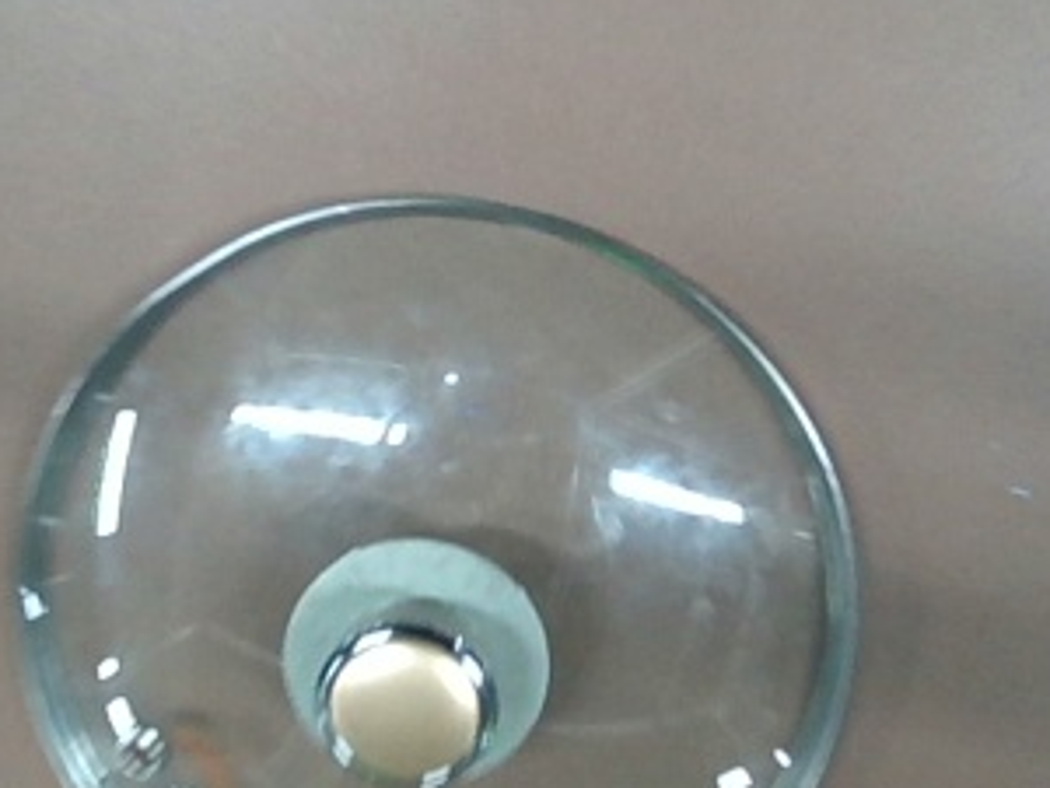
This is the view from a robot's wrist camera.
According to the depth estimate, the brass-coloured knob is 13.3 inches from the camera.
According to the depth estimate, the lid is 13.9 inches from the camera.
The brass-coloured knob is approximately 1.5 inches in width.
